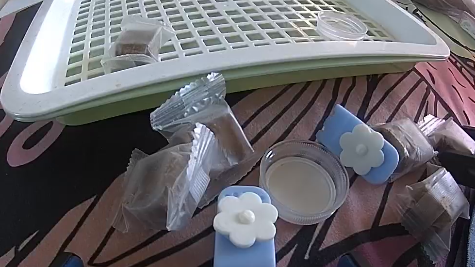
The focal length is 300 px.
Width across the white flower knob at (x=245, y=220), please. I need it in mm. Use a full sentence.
To grasp the white flower knob at (x=245, y=220), the gripper must open about 20 mm.
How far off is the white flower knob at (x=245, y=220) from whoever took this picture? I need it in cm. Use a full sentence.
In camera coordinates, the white flower knob at (x=245, y=220) has a depth of 9.9 cm.
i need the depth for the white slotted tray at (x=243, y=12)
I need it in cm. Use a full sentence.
The white slotted tray at (x=243, y=12) has a depth from the camera of 22.4 cm.
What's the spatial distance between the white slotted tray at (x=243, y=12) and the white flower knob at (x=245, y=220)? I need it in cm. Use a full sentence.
Measured point to point, the white slotted tray at (x=243, y=12) and the white flower knob at (x=245, y=220) are 19.5 cm apart.
